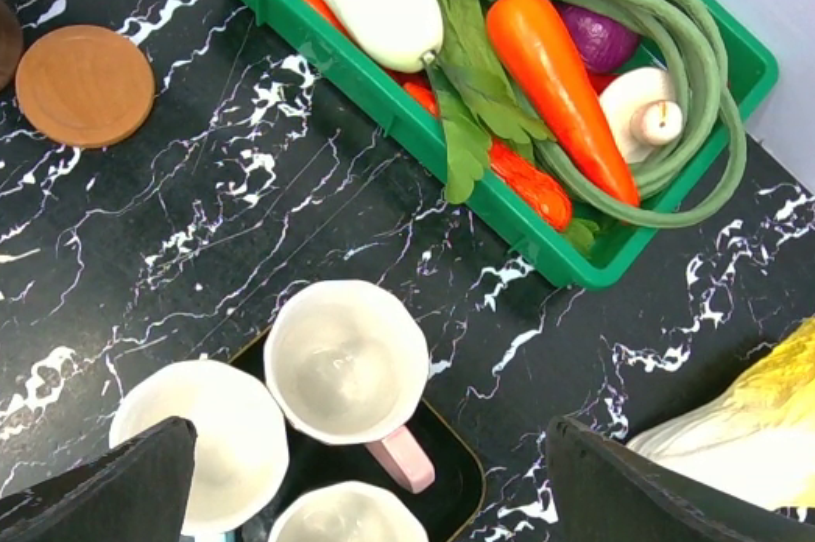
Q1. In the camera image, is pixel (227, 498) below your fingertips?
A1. Yes

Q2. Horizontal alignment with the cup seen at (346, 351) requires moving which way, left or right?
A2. Left

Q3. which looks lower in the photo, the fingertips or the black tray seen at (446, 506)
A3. The black tray seen at (446, 506)

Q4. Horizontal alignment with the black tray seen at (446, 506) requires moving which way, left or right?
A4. Right

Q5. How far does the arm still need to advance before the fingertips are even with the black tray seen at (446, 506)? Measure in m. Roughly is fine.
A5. Approximately 0.11 meters

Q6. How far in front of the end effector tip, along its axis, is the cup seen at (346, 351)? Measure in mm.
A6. Approximately 144 millimeters

